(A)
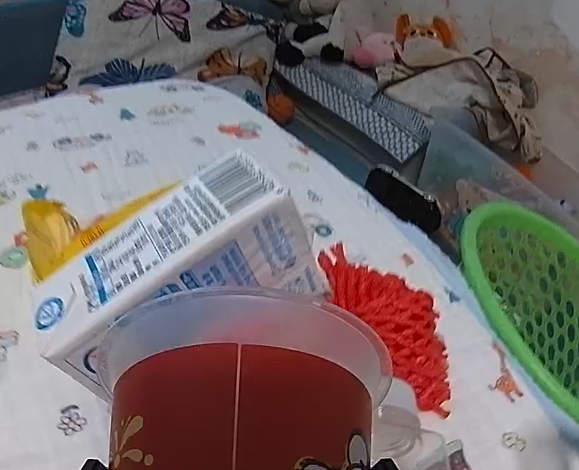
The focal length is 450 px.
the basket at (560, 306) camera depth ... 47 cm.
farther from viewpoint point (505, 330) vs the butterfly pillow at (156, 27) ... The butterfly pillow at (156, 27).
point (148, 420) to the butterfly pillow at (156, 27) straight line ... 114 cm.
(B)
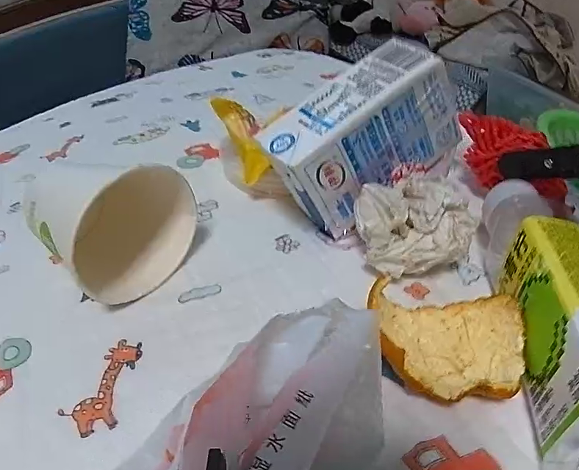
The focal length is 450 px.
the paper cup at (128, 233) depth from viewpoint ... 22 cm.
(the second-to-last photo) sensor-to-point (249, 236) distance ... 16 cm.
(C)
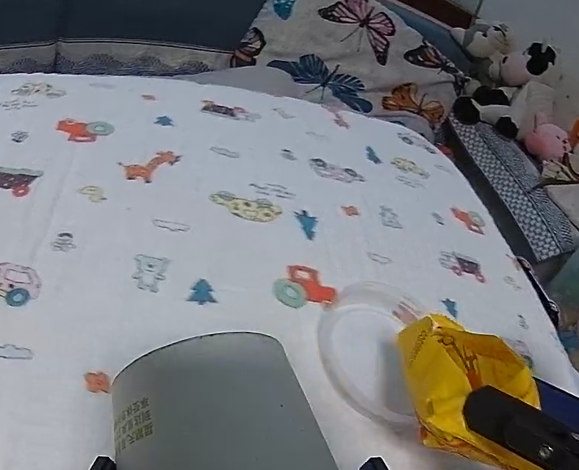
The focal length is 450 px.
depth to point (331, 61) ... 105 cm.
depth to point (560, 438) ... 12 cm.
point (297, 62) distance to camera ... 104 cm.
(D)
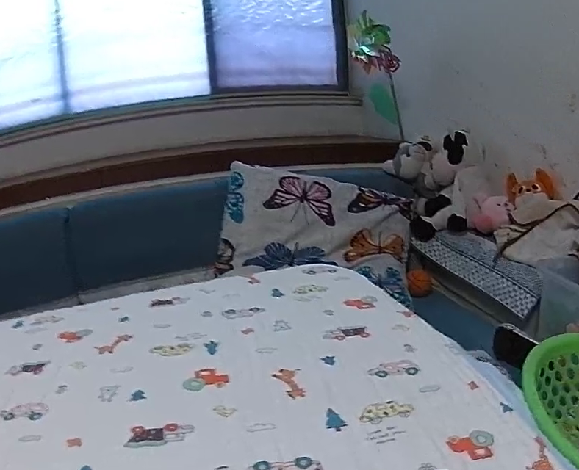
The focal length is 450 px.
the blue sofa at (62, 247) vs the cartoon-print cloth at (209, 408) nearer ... The cartoon-print cloth.
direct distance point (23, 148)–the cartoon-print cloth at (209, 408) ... 187 cm.
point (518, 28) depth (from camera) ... 119 cm.
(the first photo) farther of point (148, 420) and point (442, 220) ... Point (442, 220).
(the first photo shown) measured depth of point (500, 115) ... 97 cm.
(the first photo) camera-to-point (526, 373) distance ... 27 cm.
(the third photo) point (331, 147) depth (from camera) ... 44 cm.
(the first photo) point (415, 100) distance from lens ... 104 cm.
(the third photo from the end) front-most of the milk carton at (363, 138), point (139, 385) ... Point (139, 385).
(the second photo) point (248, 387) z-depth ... 11 cm.
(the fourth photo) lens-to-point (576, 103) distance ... 105 cm.
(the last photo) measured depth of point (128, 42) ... 191 cm.
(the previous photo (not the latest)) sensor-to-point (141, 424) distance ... 9 cm.
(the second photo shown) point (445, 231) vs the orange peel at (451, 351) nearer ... The orange peel at (451, 351).
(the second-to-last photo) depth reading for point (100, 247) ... 25 cm.
